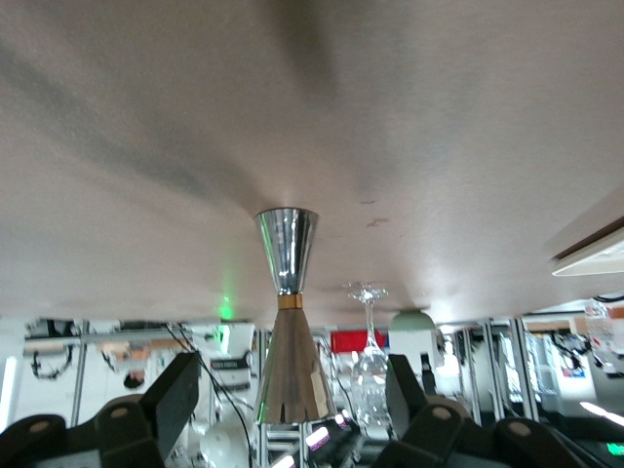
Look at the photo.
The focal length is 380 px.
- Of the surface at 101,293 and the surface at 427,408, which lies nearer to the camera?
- The surface at 427,408.
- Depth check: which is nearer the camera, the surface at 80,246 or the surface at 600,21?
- The surface at 600,21.
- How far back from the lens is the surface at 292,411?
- 7 inches.
